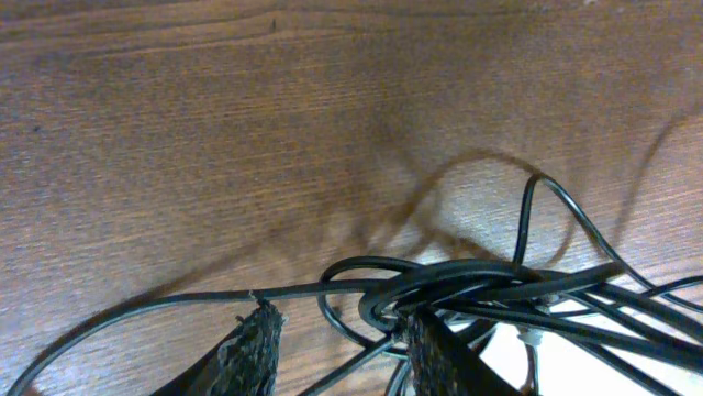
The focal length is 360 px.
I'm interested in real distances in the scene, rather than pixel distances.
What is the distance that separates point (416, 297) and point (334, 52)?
0.315 feet

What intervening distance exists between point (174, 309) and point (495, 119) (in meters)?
0.158

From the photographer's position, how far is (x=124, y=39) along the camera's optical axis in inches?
4.74

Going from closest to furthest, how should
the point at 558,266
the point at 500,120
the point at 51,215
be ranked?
1. the point at 51,215
2. the point at 500,120
3. the point at 558,266

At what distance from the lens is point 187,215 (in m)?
0.134

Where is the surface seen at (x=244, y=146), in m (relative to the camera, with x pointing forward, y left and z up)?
(0.136, 0.041, 0.020)

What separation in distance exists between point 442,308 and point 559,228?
107 millimetres

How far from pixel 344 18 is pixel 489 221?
0.110 m

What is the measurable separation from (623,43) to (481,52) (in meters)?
0.079

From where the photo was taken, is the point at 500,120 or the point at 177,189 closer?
the point at 177,189

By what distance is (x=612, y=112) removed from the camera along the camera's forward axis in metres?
0.177

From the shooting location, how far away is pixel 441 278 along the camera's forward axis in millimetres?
108

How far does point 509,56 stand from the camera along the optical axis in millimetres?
158

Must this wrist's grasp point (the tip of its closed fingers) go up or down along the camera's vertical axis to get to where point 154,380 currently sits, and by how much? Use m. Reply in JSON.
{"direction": "down", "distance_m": 0.038}

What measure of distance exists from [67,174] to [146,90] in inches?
1.56

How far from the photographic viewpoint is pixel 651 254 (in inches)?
7.86

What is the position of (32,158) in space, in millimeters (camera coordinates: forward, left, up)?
(119, 108, 14)

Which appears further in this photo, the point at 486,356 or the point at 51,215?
the point at 486,356

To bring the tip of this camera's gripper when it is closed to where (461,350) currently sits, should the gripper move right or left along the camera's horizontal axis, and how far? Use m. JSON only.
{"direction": "right", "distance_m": 0.022}

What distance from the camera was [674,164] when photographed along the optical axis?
0.193 metres

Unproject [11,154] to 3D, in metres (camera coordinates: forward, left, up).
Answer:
(0.117, 0.114, 0.015)

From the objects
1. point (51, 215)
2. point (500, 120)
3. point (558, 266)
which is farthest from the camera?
point (558, 266)

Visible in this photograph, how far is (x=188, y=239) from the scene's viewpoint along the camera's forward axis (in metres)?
0.136

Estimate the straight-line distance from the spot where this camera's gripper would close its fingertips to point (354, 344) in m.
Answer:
0.073

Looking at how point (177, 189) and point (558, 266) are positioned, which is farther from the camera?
point (558, 266)

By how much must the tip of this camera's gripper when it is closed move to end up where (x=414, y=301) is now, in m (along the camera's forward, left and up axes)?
(0.016, -0.020, 0.002)

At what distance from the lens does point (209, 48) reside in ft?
0.418
